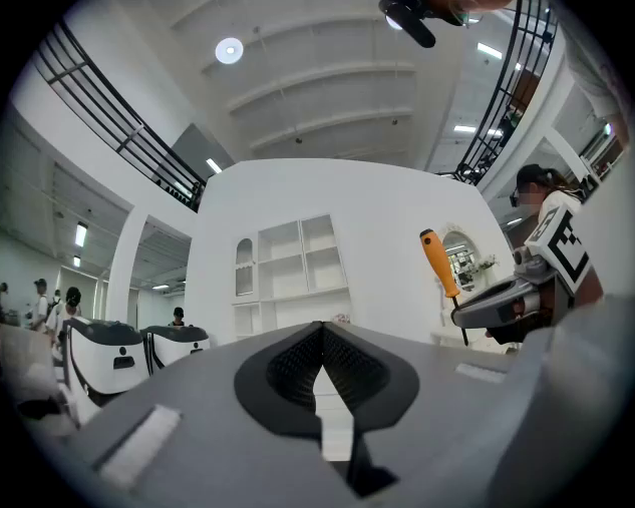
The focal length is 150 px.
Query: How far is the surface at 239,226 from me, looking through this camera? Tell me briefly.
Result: Depth: 1.69 metres.
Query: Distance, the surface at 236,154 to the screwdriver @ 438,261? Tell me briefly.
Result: My estimate is 4.74 metres.
